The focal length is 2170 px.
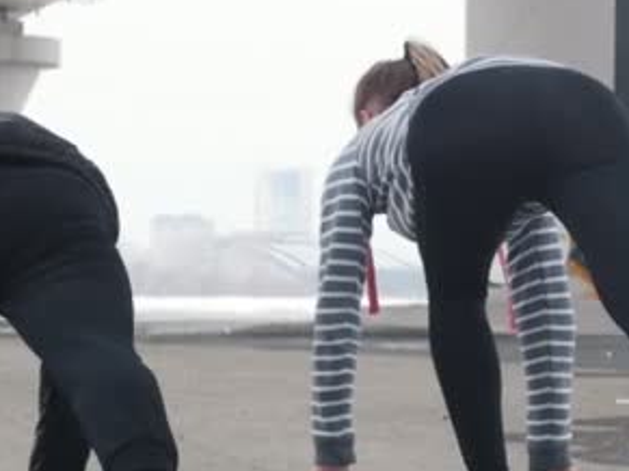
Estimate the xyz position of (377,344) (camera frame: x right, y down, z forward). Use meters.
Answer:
(0.65, 1.13, 22.54)

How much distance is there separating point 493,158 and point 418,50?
2.06 ft

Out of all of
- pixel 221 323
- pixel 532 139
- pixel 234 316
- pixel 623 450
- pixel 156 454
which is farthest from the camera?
pixel 234 316

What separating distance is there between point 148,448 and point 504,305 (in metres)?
22.0

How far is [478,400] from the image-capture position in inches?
229

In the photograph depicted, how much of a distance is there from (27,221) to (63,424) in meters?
0.72

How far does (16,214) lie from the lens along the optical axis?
191 inches

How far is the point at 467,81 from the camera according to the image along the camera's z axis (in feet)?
17.6

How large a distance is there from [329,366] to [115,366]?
1189mm

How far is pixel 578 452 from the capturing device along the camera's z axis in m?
8.98

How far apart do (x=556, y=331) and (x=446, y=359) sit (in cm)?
37

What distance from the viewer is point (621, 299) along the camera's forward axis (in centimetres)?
500

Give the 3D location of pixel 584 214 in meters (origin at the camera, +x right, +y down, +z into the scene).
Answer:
(0.63, -0.05, 5.10)

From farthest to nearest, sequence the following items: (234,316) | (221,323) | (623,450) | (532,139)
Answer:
(234,316)
(221,323)
(623,450)
(532,139)

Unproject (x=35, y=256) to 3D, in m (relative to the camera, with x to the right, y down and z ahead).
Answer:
(-0.62, 0.05, 4.82)

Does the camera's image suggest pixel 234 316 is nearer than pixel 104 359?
No

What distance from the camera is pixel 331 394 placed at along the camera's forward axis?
561 cm

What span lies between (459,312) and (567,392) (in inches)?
18.1

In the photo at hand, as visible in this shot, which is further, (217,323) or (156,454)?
(217,323)

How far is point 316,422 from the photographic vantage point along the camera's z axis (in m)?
5.59

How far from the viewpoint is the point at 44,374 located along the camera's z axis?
5.31 m

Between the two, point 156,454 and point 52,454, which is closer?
point 156,454

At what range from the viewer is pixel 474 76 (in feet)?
17.6
